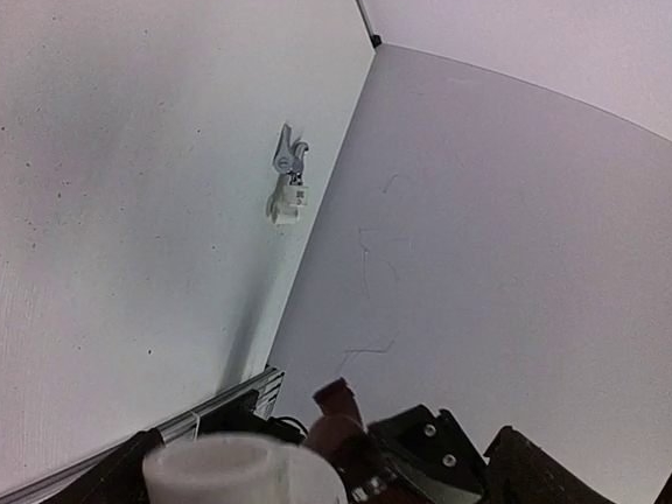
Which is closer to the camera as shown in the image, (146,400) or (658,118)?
(146,400)

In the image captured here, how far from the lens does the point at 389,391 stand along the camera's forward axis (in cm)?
75.0

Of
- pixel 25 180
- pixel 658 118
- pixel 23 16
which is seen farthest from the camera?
pixel 658 118

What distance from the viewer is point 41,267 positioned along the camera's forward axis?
239mm

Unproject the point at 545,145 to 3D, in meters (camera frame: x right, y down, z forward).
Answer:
(0.417, -0.212, 0.697)

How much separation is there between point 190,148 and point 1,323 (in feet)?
0.775

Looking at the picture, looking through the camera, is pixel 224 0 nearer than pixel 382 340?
Yes

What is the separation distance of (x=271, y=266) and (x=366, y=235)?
216 millimetres

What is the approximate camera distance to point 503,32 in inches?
22.84

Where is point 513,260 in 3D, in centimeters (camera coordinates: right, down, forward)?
(33.9, 1.6, 70.6)

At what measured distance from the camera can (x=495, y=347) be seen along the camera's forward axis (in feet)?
2.316

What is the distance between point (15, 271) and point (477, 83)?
81.4 centimetres

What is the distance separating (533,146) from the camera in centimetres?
70.3

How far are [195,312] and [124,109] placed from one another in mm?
278

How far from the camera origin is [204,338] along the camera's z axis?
51.5cm

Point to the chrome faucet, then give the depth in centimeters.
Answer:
[287,159], 54.7 centimeters

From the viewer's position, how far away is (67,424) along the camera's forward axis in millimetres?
297

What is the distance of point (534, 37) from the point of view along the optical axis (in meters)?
0.556
